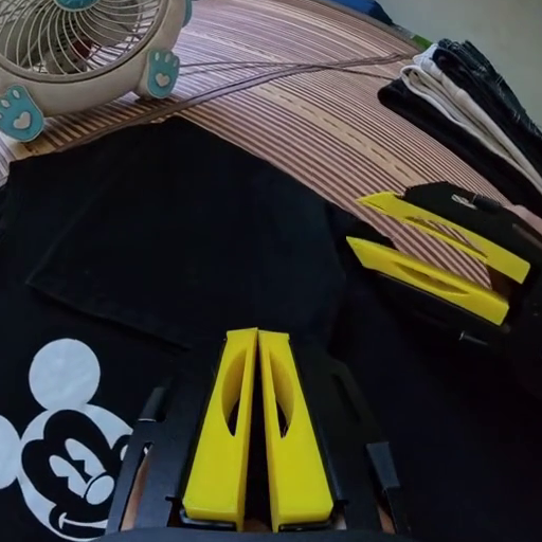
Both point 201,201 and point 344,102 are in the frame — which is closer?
point 201,201

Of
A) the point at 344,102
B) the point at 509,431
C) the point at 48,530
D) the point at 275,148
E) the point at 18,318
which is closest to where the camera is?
the point at 48,530

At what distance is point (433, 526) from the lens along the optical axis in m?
0.178

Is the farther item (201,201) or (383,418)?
(201,201)

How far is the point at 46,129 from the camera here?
13.81 inches

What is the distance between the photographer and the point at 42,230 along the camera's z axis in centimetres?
23.8

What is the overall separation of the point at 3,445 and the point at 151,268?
18.8 centimetres

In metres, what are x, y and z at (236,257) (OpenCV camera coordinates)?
(-0.030, -0.012, 0.260)

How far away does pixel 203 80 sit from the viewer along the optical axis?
0.484 meters

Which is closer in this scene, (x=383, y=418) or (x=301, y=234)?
(x=383, y=418)

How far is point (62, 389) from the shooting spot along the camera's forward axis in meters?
0.174

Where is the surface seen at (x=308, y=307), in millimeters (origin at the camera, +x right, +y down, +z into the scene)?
(32, 30, 250)

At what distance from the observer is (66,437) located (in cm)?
15.6

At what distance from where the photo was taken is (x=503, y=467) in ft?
0.710

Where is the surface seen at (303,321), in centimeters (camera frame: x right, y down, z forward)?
(2.7, 4.1, 24.2)

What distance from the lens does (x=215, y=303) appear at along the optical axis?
0.234m

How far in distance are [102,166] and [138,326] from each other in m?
0.197

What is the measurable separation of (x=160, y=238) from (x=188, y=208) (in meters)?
0.044

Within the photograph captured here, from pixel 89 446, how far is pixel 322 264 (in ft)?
0.801

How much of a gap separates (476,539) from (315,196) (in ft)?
1.314

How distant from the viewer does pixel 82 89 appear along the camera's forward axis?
1.080 feet

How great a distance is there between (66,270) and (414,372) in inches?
12.87

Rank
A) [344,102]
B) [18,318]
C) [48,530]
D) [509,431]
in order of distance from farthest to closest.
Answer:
[344,102] > [509,431] > [18,318] > [48,530]
